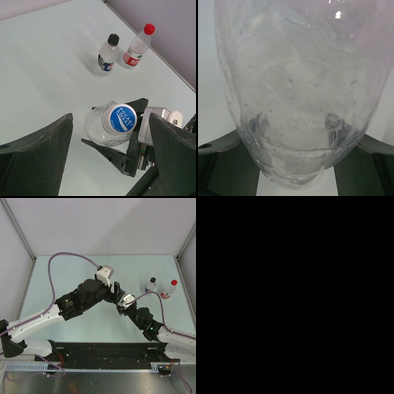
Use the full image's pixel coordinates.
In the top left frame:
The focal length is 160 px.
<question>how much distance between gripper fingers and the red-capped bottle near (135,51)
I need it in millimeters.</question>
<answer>Approximately 429 mm.</answer>
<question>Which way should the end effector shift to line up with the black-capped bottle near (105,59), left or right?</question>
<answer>Left.</answer>
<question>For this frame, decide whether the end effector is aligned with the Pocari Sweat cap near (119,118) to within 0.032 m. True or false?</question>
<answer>True.</answer>
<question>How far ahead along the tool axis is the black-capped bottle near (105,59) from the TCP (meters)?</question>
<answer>Approximately 0.321 m.</answer>
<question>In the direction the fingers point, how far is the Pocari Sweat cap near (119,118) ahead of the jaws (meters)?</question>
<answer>Approximately 0.008 m.</answer>
